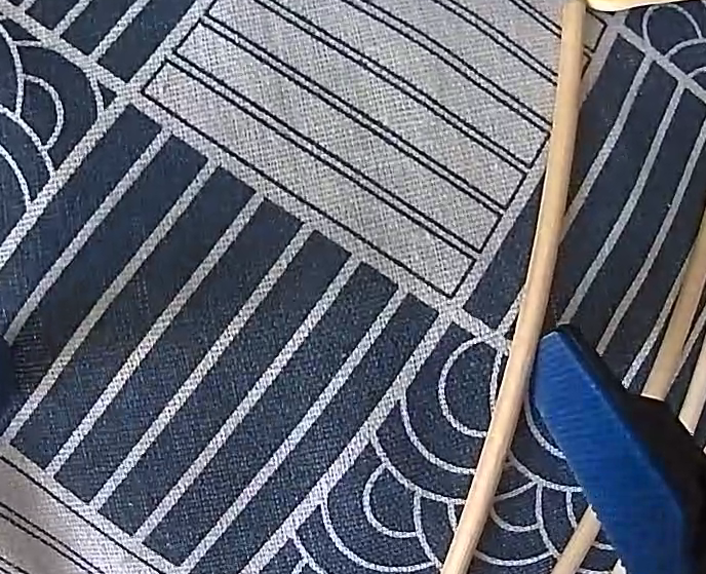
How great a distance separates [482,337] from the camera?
122mm

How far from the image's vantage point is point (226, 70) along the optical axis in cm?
11.5

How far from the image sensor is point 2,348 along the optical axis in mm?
105

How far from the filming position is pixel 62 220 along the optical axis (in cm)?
11.1

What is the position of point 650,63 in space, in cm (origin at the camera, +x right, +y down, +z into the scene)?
(7.0, -4.7, 12.7)

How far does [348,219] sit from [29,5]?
8.0cm

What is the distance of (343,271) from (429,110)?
3.6 centimetres

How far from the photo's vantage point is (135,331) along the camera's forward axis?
0.113 meters

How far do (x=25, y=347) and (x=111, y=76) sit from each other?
56 mm

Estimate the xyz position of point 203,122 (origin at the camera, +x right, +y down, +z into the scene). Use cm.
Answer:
(-2.8, -3.1, 11.4)

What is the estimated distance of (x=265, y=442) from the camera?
117mm

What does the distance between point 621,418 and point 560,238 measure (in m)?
0.045

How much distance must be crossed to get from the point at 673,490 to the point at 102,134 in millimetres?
114

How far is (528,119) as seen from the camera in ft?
0.403

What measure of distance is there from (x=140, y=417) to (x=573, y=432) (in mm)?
78

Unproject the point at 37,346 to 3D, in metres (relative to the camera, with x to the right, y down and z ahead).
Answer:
(-0.059, 0.013, 0.110)

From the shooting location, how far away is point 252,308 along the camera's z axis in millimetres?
116

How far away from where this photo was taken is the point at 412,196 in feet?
0.393
